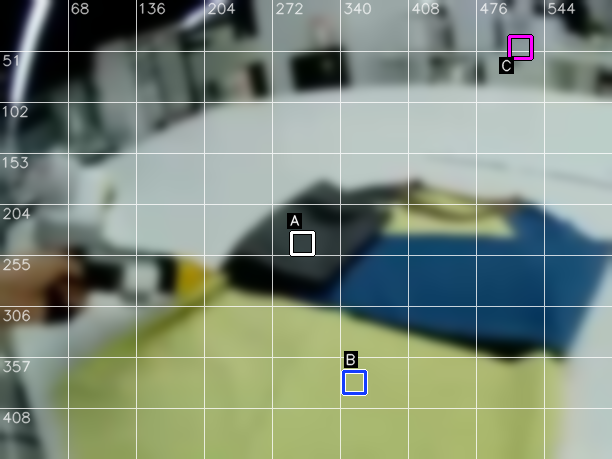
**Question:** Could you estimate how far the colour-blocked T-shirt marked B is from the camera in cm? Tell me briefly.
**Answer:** Approximately 23.1 cm.

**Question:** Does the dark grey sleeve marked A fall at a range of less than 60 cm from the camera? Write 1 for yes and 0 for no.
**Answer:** 1

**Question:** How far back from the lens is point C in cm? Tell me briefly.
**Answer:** 198.8 cm from the camera.

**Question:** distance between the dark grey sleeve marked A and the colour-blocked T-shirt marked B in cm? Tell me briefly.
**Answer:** Approximately 16.8 cm.

